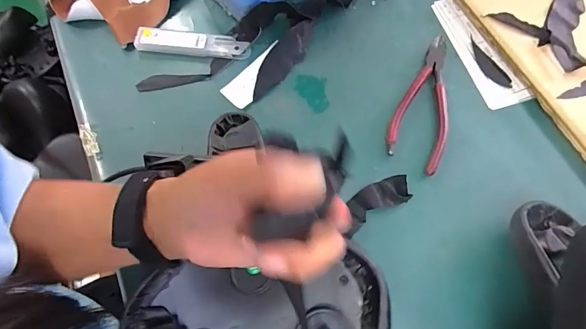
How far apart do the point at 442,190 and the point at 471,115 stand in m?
0.094

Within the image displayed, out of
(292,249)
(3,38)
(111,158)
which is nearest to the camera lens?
(292,249)

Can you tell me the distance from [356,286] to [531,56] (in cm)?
31.8

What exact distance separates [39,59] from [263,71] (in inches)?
29.36

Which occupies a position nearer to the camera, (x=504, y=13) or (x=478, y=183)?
(x=478, y=183)

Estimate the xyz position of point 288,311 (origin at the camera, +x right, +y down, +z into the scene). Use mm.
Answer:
(-3, 111, 285)

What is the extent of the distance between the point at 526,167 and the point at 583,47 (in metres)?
0.162

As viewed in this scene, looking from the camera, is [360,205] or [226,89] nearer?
[360,205]

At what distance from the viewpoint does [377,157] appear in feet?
1.223

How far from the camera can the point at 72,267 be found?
27.0cm

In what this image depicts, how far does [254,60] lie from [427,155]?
0.209m

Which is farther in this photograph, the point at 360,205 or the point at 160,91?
the point at 160,91

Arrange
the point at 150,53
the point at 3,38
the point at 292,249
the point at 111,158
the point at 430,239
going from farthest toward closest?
the point at 3,38 → the point at 150,53 → the point at 111,158 → the point at 430,239 → the point at 292,249

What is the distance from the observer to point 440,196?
354 mm

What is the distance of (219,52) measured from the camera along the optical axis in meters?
0.417

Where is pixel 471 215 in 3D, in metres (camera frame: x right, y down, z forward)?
(0.164, 0.047, 0.347)

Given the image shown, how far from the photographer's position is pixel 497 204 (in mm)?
350

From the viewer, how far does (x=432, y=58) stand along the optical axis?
1.328 ft

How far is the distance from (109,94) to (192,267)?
0.229 meters

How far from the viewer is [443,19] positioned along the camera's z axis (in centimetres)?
43.7

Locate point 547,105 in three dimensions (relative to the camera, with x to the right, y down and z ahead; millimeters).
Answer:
(257, -60, 380)

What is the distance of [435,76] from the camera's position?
1.311ft

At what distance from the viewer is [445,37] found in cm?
42.2
